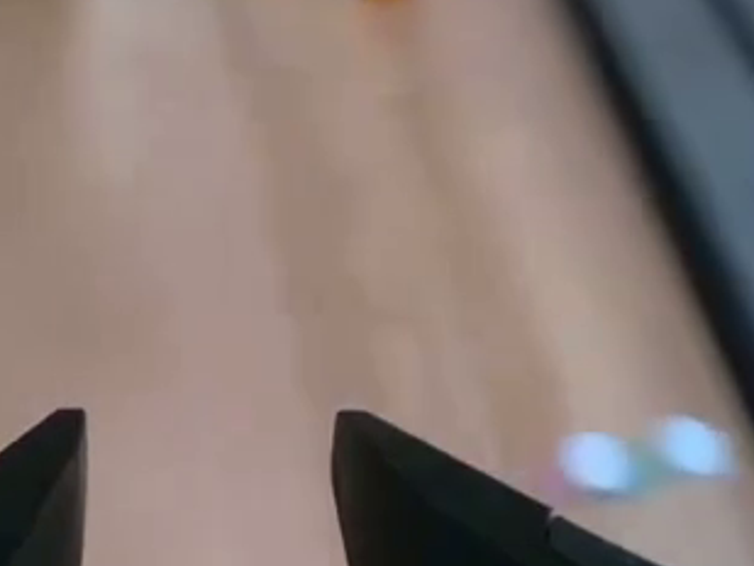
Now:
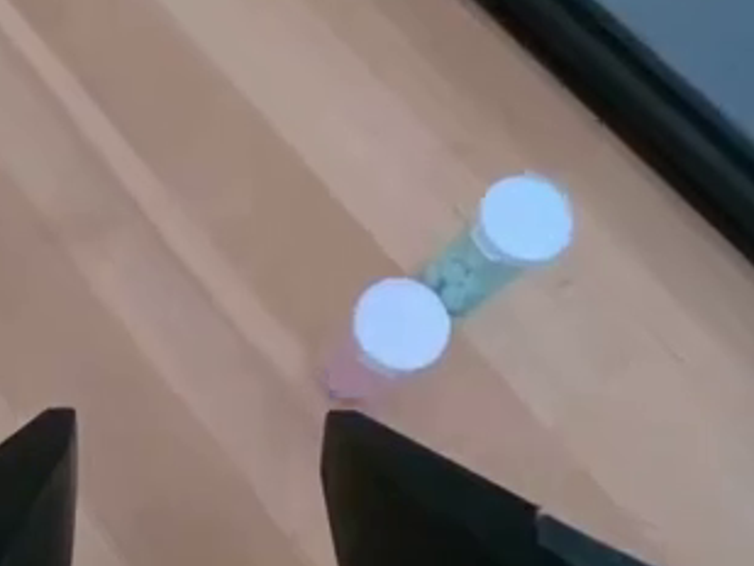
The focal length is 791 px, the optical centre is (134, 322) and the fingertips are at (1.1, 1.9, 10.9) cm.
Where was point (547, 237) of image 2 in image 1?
[699, 460]
